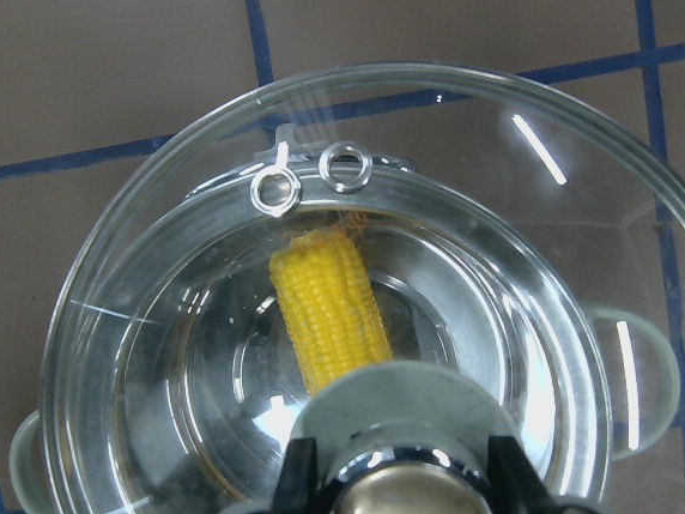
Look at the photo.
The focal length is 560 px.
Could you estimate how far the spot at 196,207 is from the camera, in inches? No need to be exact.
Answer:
The camera is 8 inches from the spot at 196,207.
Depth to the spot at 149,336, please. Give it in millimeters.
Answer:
Close to 236 millimeters.
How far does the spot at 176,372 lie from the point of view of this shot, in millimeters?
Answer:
The spot at 176,372 sits about 261 millimeters away.
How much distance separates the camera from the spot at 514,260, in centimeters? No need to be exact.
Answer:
Its depth is about 24 centimeters.
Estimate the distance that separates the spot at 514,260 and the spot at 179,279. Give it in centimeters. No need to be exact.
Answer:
Estimated: 14 centimeters.
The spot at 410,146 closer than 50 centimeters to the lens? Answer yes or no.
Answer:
yes
